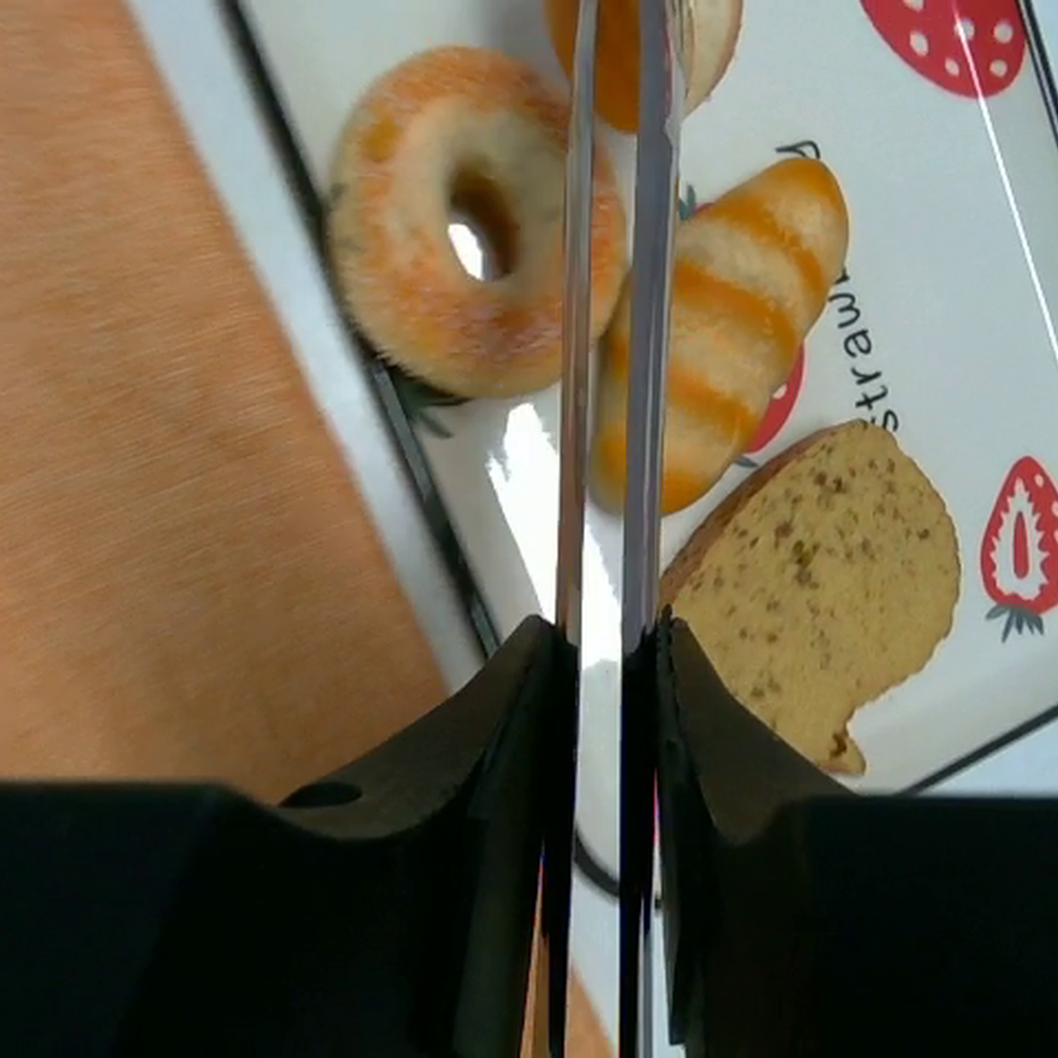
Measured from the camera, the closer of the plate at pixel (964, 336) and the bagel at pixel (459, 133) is the bagel.
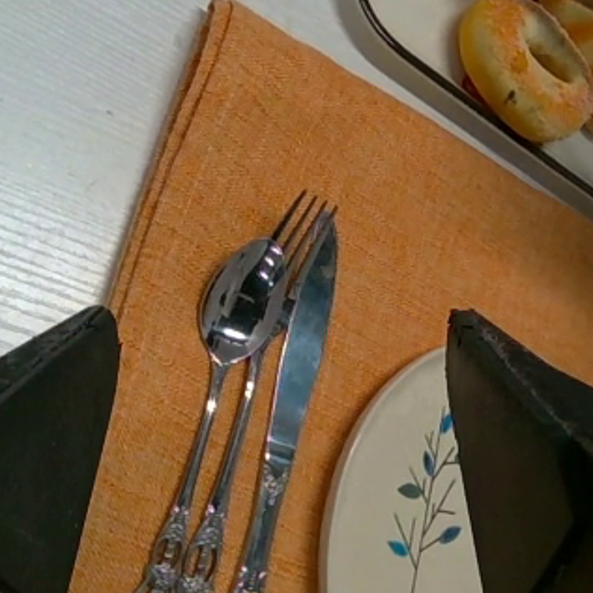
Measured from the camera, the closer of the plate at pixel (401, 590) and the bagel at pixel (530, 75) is the plate.
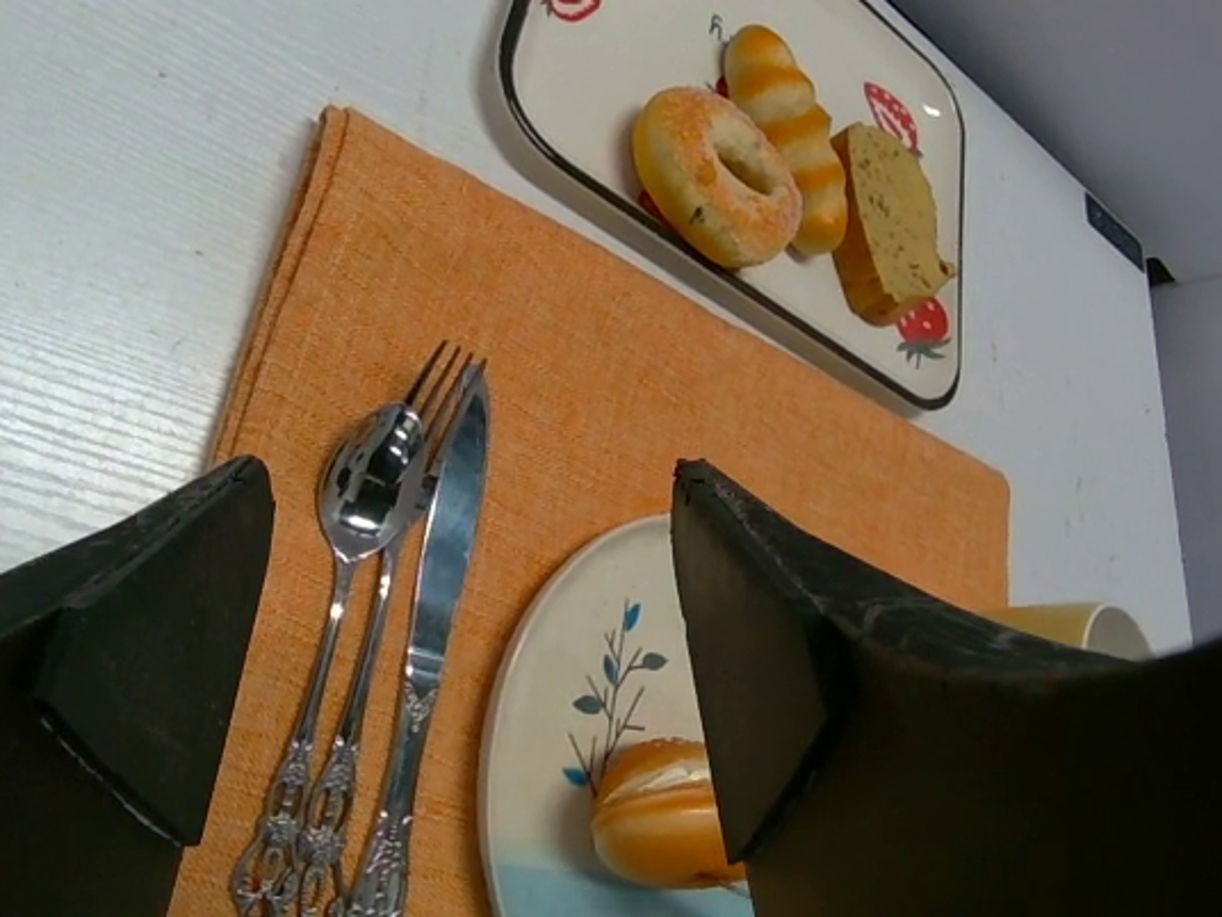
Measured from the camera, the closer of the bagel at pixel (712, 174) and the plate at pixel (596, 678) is the plate.
